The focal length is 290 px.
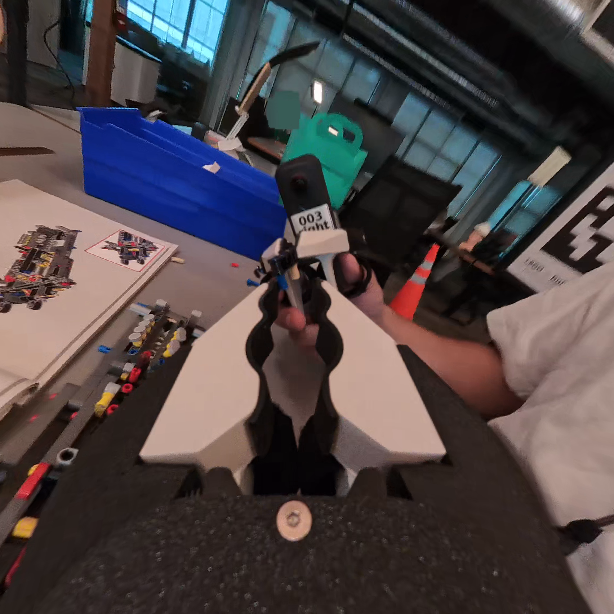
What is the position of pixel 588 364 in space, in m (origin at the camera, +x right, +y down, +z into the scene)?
(0.264, 0.054, 0.279)

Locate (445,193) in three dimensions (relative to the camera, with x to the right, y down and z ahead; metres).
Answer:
(0.546, -0.446, 1.188)

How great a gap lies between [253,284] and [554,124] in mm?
6148

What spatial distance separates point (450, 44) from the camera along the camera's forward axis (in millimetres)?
4143

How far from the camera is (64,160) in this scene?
457 millimetres

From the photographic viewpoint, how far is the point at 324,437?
3.14 inches

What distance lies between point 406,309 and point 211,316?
2.223 m

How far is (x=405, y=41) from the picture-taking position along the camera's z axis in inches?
183.39

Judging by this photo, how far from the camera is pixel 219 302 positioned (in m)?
0.343

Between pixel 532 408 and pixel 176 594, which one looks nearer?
pixel 176 594

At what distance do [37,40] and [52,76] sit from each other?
597 millimetres

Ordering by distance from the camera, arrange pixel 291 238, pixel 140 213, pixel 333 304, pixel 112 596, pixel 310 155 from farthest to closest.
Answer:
pixel 291 238, pixel 140 213, pixel 310 155, pixel 333 304, pixel 112 596

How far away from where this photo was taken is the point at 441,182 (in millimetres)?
1209

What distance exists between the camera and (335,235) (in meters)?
0.188

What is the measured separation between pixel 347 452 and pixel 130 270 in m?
0.320

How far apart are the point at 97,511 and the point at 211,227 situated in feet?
1.452

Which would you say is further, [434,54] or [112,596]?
[434,54]

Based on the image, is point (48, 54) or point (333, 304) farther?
point (48, 54)

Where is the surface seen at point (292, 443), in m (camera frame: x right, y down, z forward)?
(-0.012, 0.110, 0.228)

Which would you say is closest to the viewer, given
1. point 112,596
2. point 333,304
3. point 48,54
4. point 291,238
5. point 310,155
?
point 112,596

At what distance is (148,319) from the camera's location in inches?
8.50

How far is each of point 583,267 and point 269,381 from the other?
683mm

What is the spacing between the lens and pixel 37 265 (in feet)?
0.834
